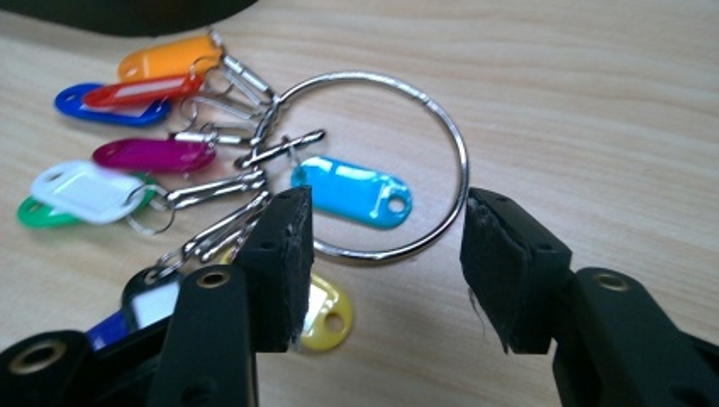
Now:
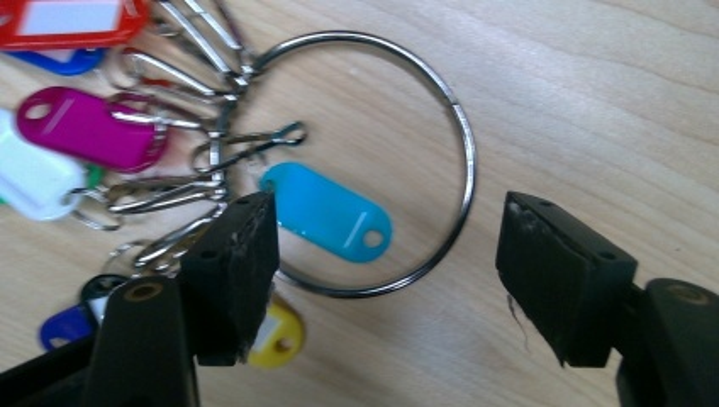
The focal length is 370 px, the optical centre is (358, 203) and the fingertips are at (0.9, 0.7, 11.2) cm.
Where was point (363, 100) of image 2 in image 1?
[362, 113]
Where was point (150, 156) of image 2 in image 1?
[202, 161]
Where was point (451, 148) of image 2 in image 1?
[438, 131]
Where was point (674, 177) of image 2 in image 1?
[609, 122]
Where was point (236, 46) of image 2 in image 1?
[266, 89]
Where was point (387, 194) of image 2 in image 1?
[399, 169]
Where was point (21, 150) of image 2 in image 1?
[91, 182]
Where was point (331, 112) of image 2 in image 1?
[340, 124]
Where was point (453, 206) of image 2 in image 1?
[455, 170]
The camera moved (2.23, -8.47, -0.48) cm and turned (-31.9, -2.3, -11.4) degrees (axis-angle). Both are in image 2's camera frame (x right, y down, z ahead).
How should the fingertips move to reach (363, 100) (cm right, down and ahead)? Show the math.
Same point in image 1: (362, 113)
Lens distortion: small
Corrected for the turn = (362, 113) rotated by (31.9, 2.3, 11.4) degrees = (433, -167)
Disparity in y = -167 - 100 = -267 px
Pixels from centre = -167 - 203 = -370 px
Depth = (focal length × move down - pixels from centre × move ahead) / disparity = (370 × (-8.47) - (-370) × (-0.48)) / (-267) = (-3133.9 - 177.6) / (-267) = -3311.5 / (-267) = 12.4 cm
Right of the camera = (x - centre x) × depth / focal length = (363 - 358) × 12.4 / 370 = 0.2 cm
Down from the camera = (y - centre y) × depth / focal length = (100 - 203) × 12.4 / 370 = -3.5 cm
Offset = (right, down, depth) - fingertips = (0.2, -3.5, 12.4) - (0.9, 0.7, 11.2) = (-0.7, -4.2, 1.2) cm
Between the fingers? no
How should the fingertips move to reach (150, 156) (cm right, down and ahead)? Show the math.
Same point in image 1: (202, 161)
Lens distortion: small
Corrected for the turn = (202, 161) rotated by (31.9, 2.3, 11.4) degrees = (215, -128)
Disparity in y = -128 - 156 = -284 px
Pixels from centre = -128 - 203 = -331 px
Depth = (focal length × move down - pixels from centre × move ahead) / disparity = (370 × (-8.47) - (-331) × (-0.48)) / (-284) = (-3133.9 - 158.88) / (-284) = -3292.78 / (-284) = 11.6 cm
Right of the camera = (x - centre x) × depth / focal length = (150 - 358) × 11.6 / 370 = -6.5 cm
Down from the camera = (y - centre y) × depth / focal length = (156 - 203) × 11.6 / 370 = -1.5 cm
Offset = (right, down, depth) - fingertips = (-6.5, -1.5, 11.6) - (0.9, 0.7, 11.2) = (-7.4, -2.2, 0.4) cm
Between the fingers? no
